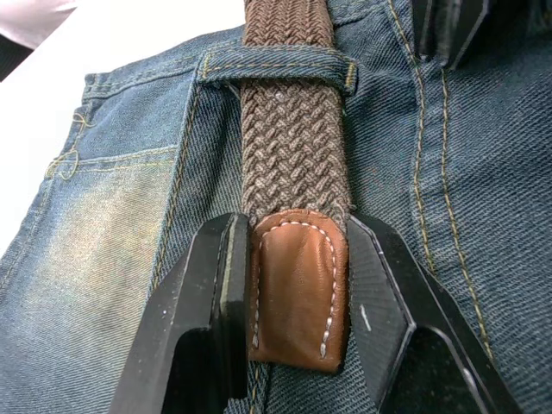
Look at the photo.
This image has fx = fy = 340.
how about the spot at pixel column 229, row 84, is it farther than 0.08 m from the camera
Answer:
Yep
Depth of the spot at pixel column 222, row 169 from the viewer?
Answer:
0.118 m
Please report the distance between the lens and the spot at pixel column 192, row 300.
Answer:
0.061 m
